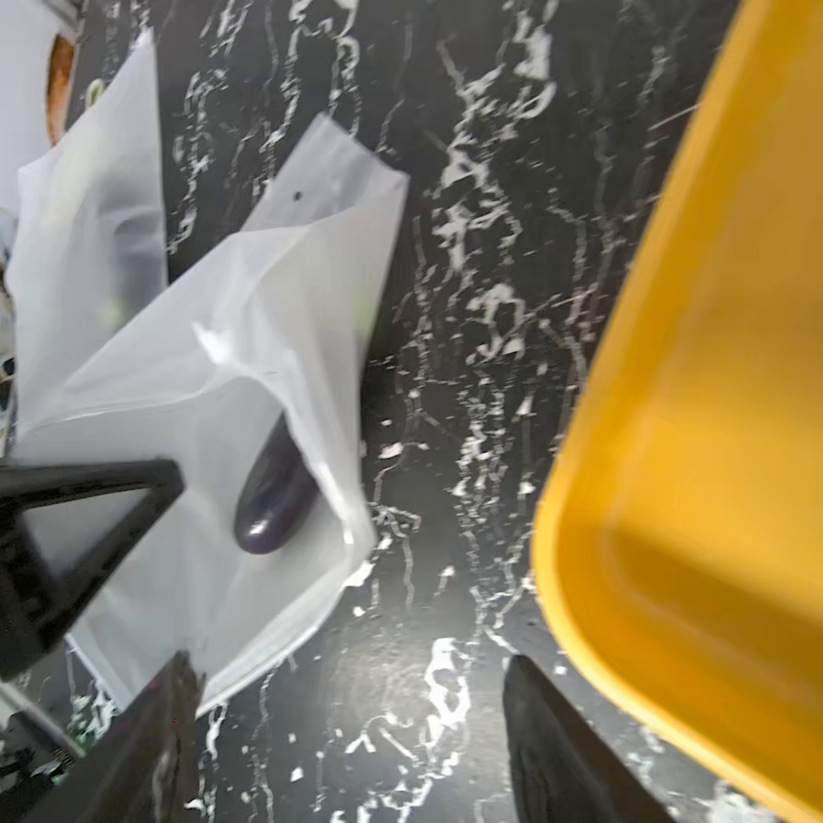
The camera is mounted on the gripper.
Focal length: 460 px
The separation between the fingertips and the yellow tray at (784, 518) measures 206 millimeters.
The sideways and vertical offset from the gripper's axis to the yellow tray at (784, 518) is 180 millimeters to the right and 34 millimeters down.
